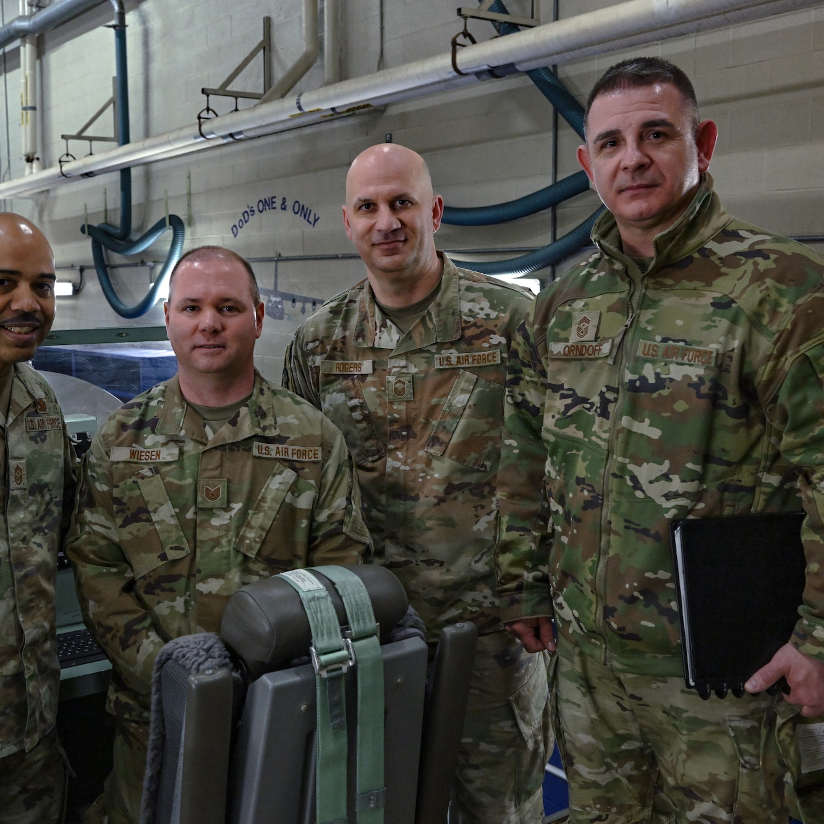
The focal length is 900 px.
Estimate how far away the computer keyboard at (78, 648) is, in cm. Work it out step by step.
Endpoints: (58, 661), (104, 651)
Actual size ~ 10.8 cm
Size in the image = sqrt((104 - 58)**2 + (661 - 651)**2) = 47 px
Depth = focal length * actual size / size in the image = 900 * 10.8 / 47 = 206.8 cm
